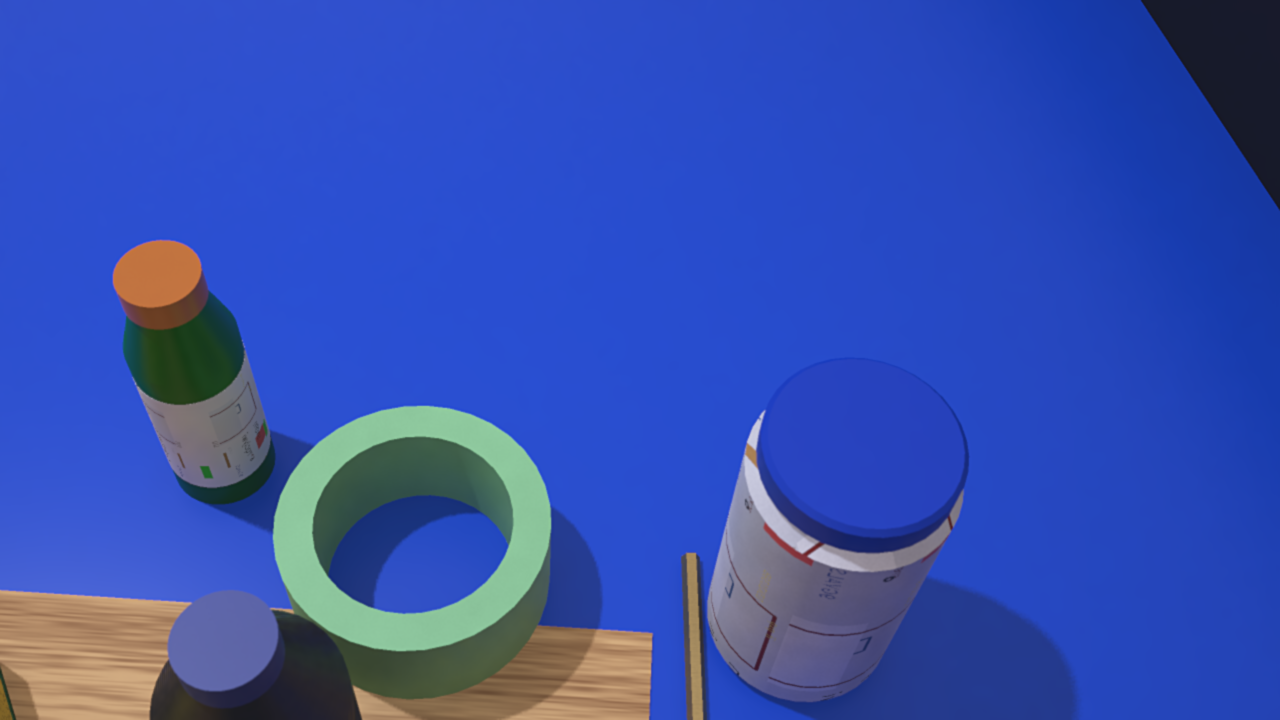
The bottle at [193, 374] lies at roughly forty-nine centimetres from the camera.
The distance from the camera to the jar at [834, 525] is forty-two centimetres.
In this image, the depth of the spot at [82, 415] is roughly fifty-nine centimetres.
Measured in 3D, the distance from the jar at [834, 525] to the bottle at [193, 374] is twenty-four centimetres.
Between the spot at [891, 550] and the spot at [531, 634], the object deeper in the scene is the spot at [531, 634].
